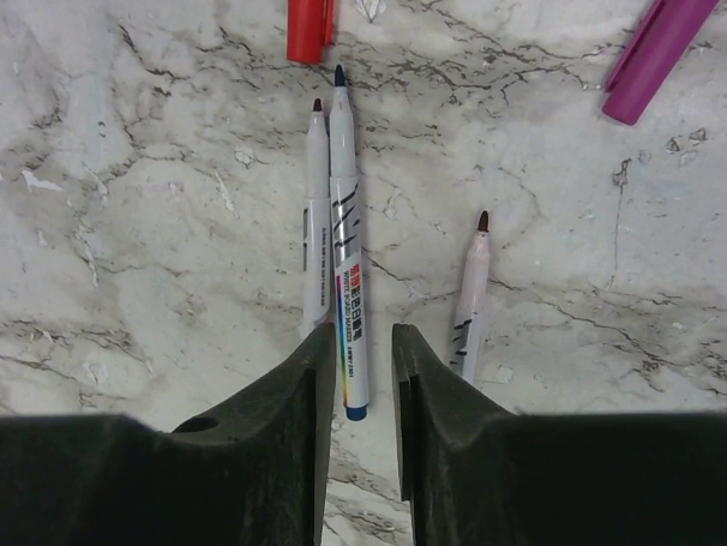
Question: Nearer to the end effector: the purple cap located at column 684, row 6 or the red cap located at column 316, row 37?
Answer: The red cap.

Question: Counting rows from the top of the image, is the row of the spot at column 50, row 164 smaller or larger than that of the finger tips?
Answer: Smaller.

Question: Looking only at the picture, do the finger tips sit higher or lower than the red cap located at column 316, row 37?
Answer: Lower.

